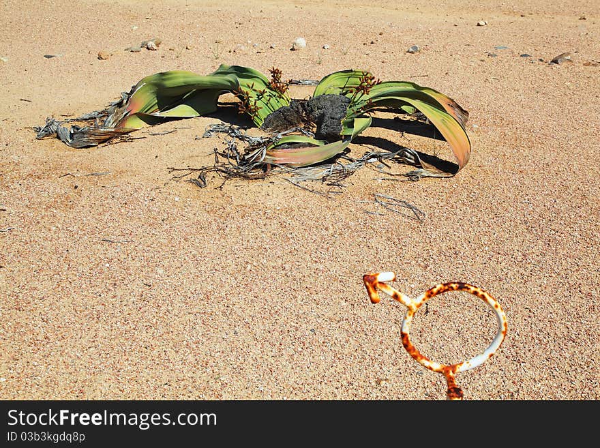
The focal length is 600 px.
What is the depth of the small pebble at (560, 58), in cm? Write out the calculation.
Edges: (549, 62), (571, 55)
Actual size ≈ 21.8 cm
Size in the image = √((571 − 549)² + (62 − 55)²) = 23 px
Distance = focal length × actual size ÷ size in the image = 600 × 21.8 ÷ 23 = 568.7 cm
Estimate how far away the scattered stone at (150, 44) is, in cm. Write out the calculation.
Edges: (140, 44), (160, 44)
Actual size ≈ 21.1 cm
Size in the image = 160 − 140 = 20 px
Distance = focal length × actual size ÷ size in the image = 600 × 21.1 ÷ 20 = 633.0 cm
